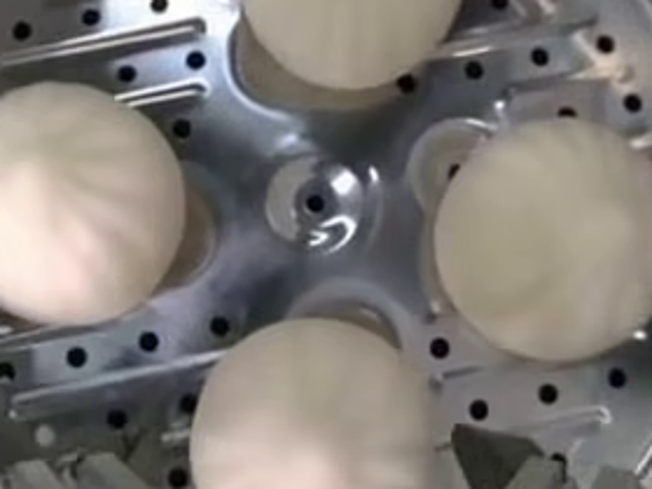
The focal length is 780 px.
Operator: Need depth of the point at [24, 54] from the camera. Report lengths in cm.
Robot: 26.3
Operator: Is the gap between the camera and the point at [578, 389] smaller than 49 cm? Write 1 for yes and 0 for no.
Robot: 1
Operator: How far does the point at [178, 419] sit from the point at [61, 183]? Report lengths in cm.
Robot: 8.7
